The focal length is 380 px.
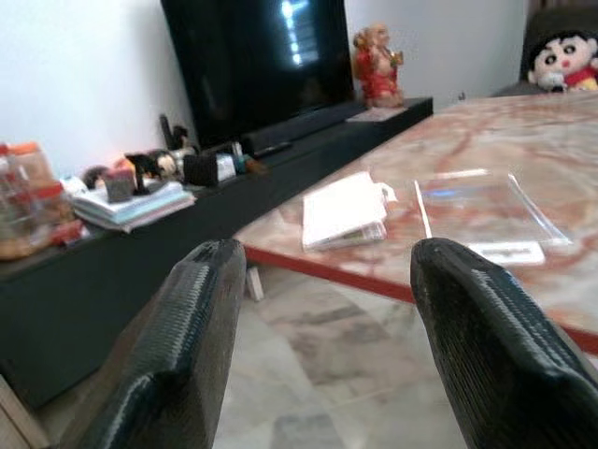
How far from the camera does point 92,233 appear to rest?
97.3 centimetres

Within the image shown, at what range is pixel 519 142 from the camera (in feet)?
1.950

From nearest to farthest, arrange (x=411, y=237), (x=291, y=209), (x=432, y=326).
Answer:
(x=432, y=326)
(x=411, y=237)
(x=291, y=209)

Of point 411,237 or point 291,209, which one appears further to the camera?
point 291,209

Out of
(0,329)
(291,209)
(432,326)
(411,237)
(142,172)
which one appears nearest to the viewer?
(432,326)

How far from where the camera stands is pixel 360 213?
38.3 centimetres

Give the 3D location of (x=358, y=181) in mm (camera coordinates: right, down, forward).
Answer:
(68, -47, 448)

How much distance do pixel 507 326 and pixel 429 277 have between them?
0.095 feet

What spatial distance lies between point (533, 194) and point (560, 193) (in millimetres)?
24

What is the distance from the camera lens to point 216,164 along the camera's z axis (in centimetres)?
118.5

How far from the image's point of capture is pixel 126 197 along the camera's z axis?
39.73 inches

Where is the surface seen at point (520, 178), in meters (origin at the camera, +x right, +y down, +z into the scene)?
(0.269, -0.052, 0.459)

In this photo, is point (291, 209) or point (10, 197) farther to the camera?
point (10, 197)

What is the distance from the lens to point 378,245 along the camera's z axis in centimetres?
36.3

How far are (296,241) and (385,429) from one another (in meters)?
0.781

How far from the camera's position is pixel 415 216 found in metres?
0.406

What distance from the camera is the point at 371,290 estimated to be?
12.59 inches

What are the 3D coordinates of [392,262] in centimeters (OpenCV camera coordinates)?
(8.1, 3.6, 33.2)

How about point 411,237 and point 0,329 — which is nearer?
point 411,237

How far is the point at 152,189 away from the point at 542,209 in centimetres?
95.3

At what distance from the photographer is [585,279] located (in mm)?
272

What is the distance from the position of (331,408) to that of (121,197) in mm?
808

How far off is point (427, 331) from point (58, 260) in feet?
3.254
